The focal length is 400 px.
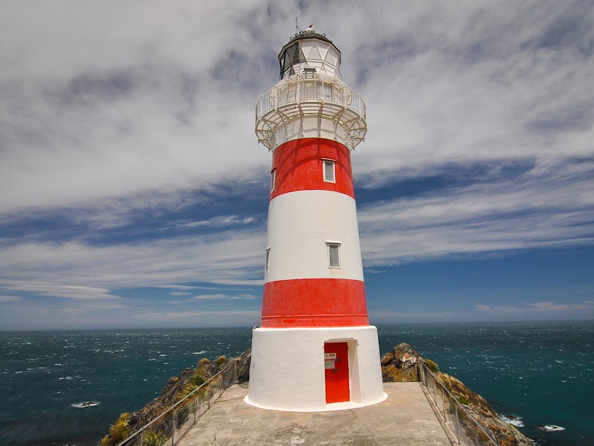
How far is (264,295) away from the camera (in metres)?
12.8

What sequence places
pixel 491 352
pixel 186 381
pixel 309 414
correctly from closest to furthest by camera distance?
1. pixel 309 414
2. pixel 186 381
3. pixel 491 352

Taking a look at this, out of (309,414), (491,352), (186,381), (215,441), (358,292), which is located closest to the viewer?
(215,441)

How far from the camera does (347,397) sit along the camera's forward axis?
38.2 feet

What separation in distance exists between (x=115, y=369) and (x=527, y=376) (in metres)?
49.8

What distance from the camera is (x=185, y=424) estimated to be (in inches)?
394

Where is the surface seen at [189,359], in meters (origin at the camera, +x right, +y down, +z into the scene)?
(-17.10, 21.69, 64.80)

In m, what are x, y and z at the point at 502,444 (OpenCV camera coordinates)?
(6.35, 6.83, 12.09)

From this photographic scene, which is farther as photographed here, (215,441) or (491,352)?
(491,352)

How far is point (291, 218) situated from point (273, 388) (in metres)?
4.94

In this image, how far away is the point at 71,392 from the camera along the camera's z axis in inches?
1467

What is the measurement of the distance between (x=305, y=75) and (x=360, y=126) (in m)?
2.55

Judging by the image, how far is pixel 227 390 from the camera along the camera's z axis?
14.0 meters

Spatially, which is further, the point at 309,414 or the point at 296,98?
the point at 296,98

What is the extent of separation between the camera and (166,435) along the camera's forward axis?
9.48 m

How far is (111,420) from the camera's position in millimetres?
27230

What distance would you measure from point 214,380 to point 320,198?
6645mm

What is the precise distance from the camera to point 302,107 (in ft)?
42.3

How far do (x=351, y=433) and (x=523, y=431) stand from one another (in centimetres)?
1963

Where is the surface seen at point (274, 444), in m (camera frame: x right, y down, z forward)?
(-0.47, 4.71, 8.57)

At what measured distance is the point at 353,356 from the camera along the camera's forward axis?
11725 mm

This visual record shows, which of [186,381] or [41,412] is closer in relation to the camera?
[186,381]

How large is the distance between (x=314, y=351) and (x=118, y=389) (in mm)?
34388
